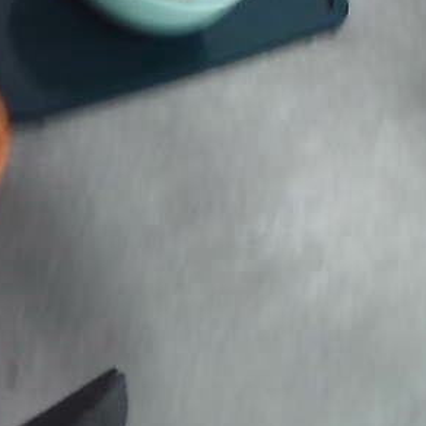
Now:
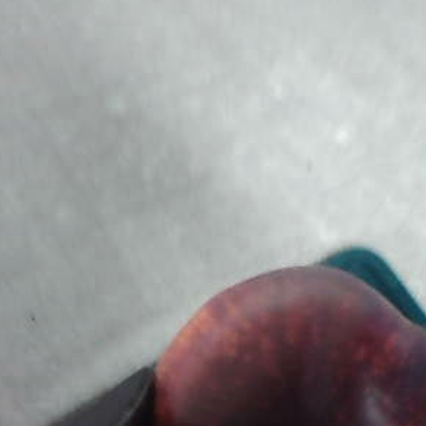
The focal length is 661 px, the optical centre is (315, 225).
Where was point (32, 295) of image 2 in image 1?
out of view
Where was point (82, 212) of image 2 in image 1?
out of view
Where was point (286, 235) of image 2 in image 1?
out of view
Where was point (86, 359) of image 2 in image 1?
out of view
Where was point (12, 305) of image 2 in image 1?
out of view
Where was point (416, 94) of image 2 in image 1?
out of view
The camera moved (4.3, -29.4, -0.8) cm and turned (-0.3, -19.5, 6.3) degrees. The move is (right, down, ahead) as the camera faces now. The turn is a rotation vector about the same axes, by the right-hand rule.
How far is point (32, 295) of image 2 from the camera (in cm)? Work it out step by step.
Same point in image 1: out of view, so can't triangulate
Depth ≈ 44.9 cm
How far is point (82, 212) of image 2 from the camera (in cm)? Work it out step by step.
Same point in image 1: out of view, so can't triangulate
Depth ≈ 48.0 cm
